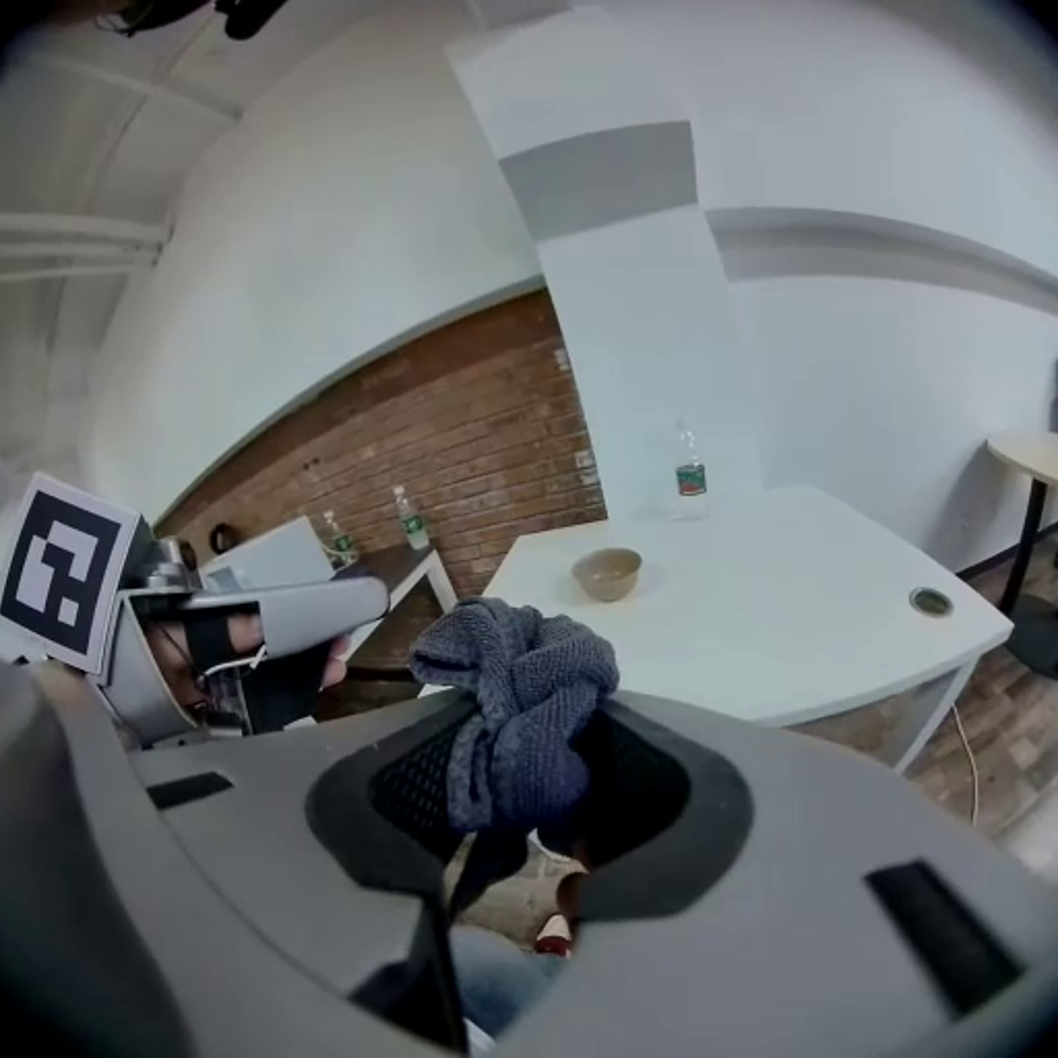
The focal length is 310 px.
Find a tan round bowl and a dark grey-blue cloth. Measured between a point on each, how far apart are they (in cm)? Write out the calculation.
Tan round bowl: at (610, 571), depth: about 50.3 cm
Dark grey-blue cloth: at (540, 674), depth: about 8.7 cm
Gap in the image plane: about 12.8 cm
Depth gap = 50.3 - 8.7 = 41.6 cm
Total distance = sqrt(gap in the image plane^2 + depth gap^2) = sqrt(12.8^2 + 41.6^2) = 43.5 cm
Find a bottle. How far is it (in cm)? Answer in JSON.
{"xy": [412, 523], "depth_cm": 100.4}
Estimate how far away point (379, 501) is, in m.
1.032
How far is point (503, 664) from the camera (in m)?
0.090
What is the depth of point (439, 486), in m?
0.978
